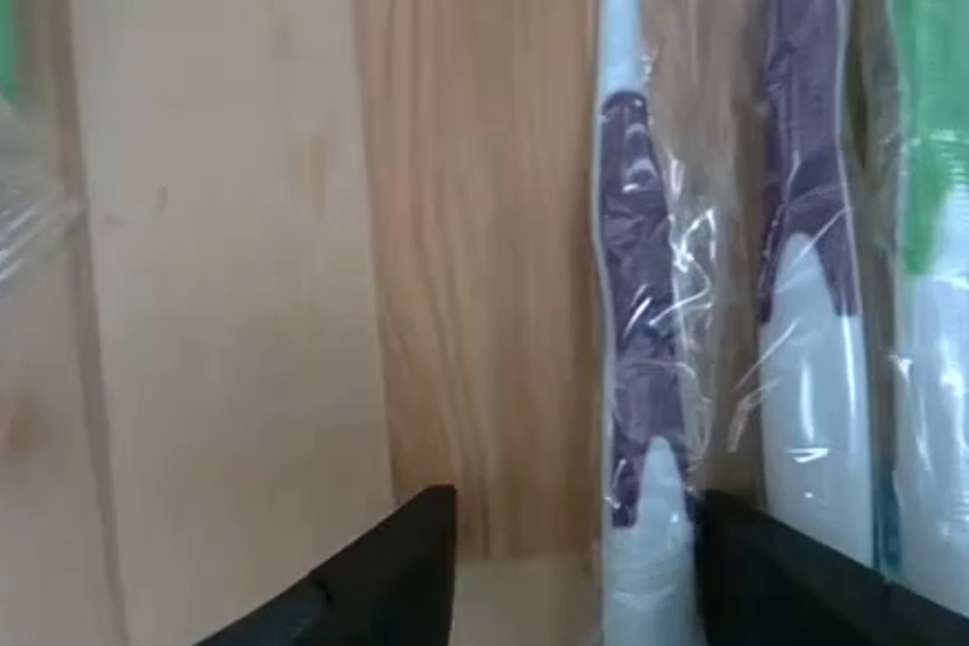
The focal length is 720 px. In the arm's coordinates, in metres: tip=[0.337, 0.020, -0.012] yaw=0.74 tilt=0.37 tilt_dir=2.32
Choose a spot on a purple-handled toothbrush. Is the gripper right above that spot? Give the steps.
Purple-handled toothbrush: pixel (637, 371)
Spot straight below the gripper: (578, 516)
Error right in the image ≈ 0.007 m
Error up in the image ≈ 0.021 m
Image right, in the arm's axes = (cos(yaw), sin(yaw)) = (cos(0.74), sin(0.74)) = (0.738, 0.674)
Image up, in the arm's axes = (-sin(yaw), cos(yaw)) = (-0.674, 0.738)
Move = error right × image right + error up × image up = 0.007 × (0.738, 0.674) + 0.021 × (-0.674, 0.738) = (-0.009, 0.020) m
Target = tip + move = (0.337, 0.020) + (-0.009, 0.020) = (0.328, 0.040) m
Distance to move = √((-0.009)² + 0.020²) = 0.022 m
Lined up (within 0.02 m)? 0.022 ≥ 0.02, so no
